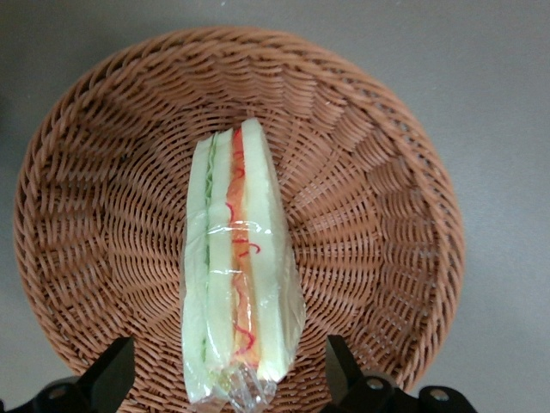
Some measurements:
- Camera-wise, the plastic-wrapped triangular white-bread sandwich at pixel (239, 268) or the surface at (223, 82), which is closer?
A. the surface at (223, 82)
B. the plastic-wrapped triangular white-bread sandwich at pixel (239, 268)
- B
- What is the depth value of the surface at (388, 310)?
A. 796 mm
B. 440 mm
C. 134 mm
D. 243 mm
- D
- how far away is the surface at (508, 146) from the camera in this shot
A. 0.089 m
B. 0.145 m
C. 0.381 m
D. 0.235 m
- D
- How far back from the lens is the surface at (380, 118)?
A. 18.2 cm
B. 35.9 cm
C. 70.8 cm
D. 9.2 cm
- A
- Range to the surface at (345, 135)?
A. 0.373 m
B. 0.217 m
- B
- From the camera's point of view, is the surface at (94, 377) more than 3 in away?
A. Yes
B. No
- A
